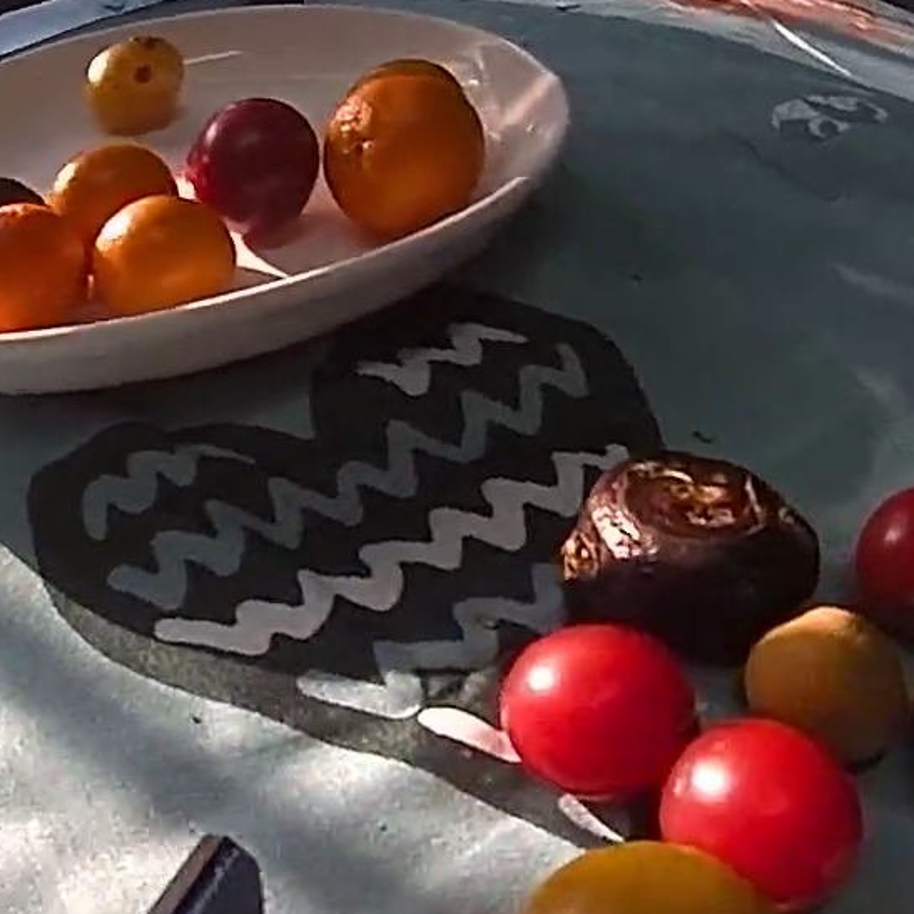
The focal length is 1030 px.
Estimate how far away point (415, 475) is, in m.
0.223
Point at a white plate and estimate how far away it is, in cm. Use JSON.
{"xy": [14, 122], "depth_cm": 32.1}
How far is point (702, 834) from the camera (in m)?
0.146
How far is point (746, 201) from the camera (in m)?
0.325
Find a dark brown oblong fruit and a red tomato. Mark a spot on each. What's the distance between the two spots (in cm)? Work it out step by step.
Dark brown oblong fruit: at (682, 545), depth ≈ 18.0 cm
Red tomato: at (756, 794), depth ≈ 14.5 cm
Offset in the image plane ≈ 3.8 cm
Depth offset = 18.0 − 14.5 = 3.5 cm
Straight-line distance = √(offset in the image plane² + depth offset²) = √(3.8² + 3.5²) = 5.2 cm
